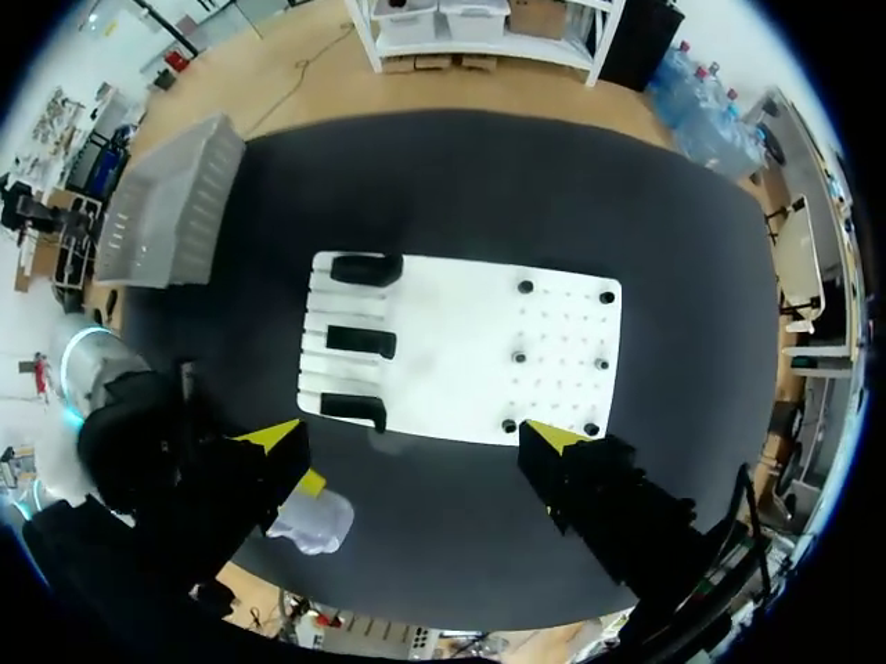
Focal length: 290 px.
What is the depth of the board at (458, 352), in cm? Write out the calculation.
True size ≈ 15.8 cm
Endpoints: (449, 439), (469, 260)
Size in pixels = √((469 - 449)² + (439 - 260)²) = 180 px
Depth = focal length · true size / size in pixels = 290 · 15.8 / 180 = 25.5 cm
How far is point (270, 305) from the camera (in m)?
0.281
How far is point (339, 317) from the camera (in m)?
0.261
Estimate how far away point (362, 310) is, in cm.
25.9
